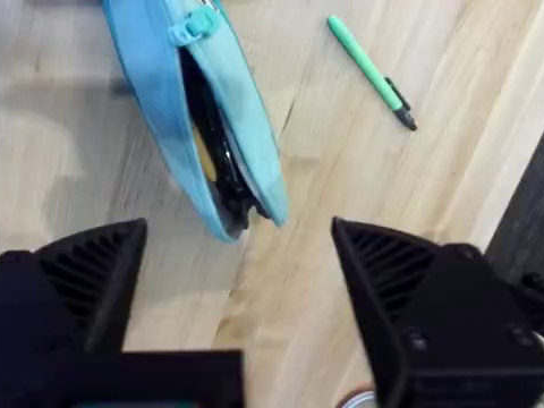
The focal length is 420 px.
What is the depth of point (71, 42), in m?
0.314
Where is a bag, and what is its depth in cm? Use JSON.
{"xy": [175, 37], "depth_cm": 24.3}
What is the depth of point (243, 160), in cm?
29.3
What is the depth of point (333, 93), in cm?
38.8
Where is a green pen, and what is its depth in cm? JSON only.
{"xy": [383, 85], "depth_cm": 39.2}
